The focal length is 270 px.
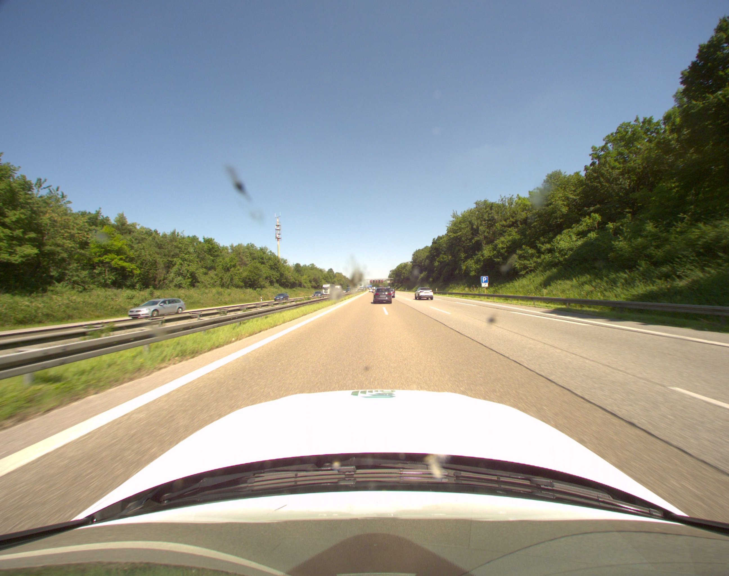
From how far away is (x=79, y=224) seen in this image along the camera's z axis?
29.5 metres

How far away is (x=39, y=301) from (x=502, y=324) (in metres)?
35.0

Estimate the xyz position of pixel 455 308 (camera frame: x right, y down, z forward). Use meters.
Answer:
(6.07, 1.56, 19.34)

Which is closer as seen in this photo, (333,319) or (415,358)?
(415,358)

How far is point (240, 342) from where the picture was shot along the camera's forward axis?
25.8 feet

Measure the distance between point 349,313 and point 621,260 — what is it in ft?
69.8

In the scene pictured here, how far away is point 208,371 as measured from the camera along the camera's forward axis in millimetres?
5116

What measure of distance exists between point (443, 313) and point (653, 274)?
553 inches

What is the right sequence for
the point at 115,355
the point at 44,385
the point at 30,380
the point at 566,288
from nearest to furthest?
1. the point at 44,385
2. the point at 30,380
3. the point at 115,355
4. the point at 566,288

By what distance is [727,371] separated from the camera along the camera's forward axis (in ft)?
15.5

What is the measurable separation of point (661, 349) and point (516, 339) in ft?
9.78

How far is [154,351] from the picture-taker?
558cm

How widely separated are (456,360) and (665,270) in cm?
1995

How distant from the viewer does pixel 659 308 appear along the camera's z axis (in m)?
11.5

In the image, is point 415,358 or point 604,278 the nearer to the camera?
point 415,358

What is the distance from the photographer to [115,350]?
4928 mm

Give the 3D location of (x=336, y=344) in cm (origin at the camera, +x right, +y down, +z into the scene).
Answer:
(-90, 157, 739)

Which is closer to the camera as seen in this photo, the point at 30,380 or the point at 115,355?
the point at 30,380

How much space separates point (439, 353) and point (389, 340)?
75.0 inches

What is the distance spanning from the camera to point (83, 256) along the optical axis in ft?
99.0

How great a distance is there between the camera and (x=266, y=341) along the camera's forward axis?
26.1 feet

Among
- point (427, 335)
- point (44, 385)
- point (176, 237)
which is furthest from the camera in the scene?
point (176, 237)

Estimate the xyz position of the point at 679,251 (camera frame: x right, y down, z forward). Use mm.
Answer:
(18871, -2115, 16604)
